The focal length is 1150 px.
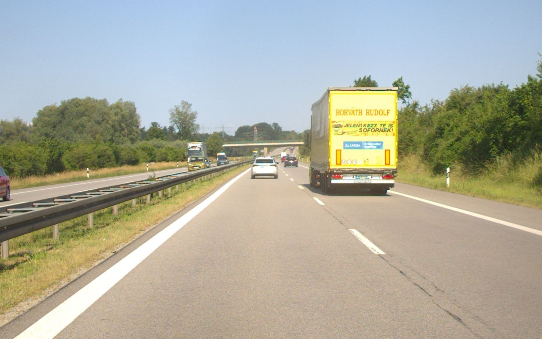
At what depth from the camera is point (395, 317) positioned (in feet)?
35.1

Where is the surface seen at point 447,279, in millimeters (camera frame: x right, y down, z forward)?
(2143, 1326, 13916)

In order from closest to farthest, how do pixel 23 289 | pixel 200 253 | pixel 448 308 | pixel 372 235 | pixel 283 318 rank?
pixel 283 318 < pixel 448 308 < pixel 23 289 < pixel 200 253 < pixel 372 235

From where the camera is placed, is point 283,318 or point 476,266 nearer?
point 283,318

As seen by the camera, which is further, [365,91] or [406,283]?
[365,91]

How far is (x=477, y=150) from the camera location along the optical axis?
226ft

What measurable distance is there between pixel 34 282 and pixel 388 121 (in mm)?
29538

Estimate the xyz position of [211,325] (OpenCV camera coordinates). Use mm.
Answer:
(-523, 1362, 10091)

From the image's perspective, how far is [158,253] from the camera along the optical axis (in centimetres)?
1716

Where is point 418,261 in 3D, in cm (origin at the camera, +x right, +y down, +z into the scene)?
(209, 129, 1624)

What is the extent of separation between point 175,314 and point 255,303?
110cm

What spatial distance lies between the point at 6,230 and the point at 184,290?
9.45ft

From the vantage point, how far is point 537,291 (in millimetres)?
12849

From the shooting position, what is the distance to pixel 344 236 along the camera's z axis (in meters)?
20.9

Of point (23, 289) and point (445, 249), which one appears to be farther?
point (445, 249)

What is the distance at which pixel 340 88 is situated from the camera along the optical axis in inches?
1628

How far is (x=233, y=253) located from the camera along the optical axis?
1736 cm

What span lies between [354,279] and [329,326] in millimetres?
3708

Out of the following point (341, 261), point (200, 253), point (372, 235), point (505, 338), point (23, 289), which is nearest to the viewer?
point (505, 338)

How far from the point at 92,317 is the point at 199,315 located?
99 centimetres

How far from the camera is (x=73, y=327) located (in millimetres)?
9982

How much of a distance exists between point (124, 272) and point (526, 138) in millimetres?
44921

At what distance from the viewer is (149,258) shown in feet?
54.0
